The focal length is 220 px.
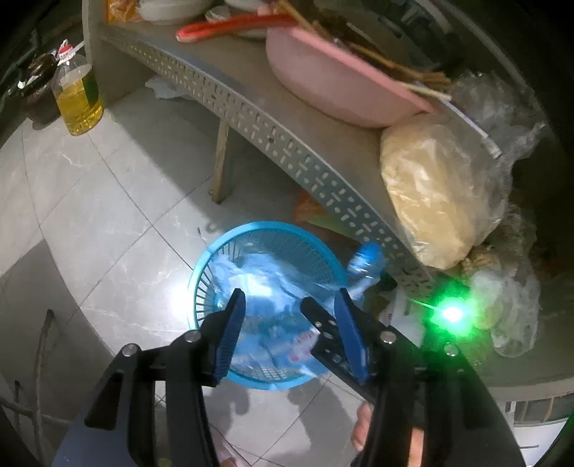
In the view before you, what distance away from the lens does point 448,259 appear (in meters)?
0.212

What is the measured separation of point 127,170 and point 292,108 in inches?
20.17

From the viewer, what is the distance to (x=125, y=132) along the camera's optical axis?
19.13 inches

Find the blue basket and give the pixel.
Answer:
(212, 266)

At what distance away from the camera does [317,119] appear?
21.8 cm

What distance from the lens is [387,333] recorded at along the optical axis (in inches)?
2.95

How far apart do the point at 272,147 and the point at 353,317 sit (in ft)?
0.651

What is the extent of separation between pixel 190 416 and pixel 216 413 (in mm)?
522

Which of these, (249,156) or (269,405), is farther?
(249,156)

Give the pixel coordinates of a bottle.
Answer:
[364, 266]

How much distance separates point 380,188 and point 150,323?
50.6 cm

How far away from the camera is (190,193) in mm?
514

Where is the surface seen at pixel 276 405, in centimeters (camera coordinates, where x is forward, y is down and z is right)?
(43.8, 40.1, -2.6)

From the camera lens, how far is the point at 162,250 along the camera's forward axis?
0.456m

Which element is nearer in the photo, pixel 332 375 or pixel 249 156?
pixel 332 375

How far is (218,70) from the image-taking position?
200mm

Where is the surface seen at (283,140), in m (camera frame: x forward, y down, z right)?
(0.210, -0.104, -0.003)

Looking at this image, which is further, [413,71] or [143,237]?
[143,237]

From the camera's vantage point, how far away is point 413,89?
0.145m
